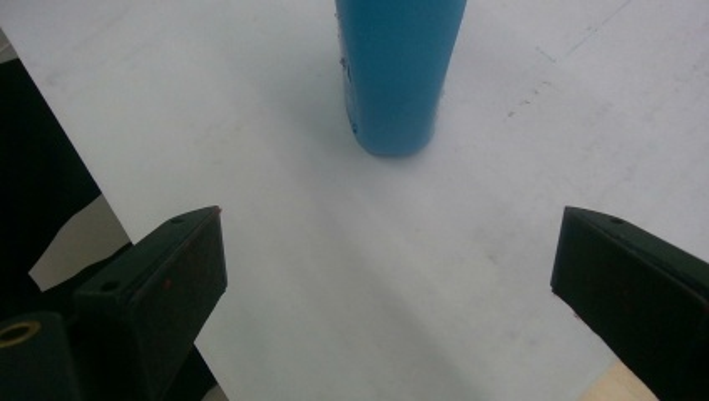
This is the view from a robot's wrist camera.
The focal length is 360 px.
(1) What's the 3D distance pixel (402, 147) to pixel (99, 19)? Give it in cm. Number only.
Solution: 28.9
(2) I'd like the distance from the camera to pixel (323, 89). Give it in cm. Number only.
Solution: 26.1
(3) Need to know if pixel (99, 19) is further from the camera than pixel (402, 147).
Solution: Yes.
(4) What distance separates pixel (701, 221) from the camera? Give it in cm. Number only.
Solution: 20.8
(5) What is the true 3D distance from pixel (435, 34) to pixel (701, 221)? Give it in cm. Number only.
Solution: 18.9
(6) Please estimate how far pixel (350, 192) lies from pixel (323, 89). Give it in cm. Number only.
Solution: 8.0
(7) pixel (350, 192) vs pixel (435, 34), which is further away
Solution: pixel (350, 192)
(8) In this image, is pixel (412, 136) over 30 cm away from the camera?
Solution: No.
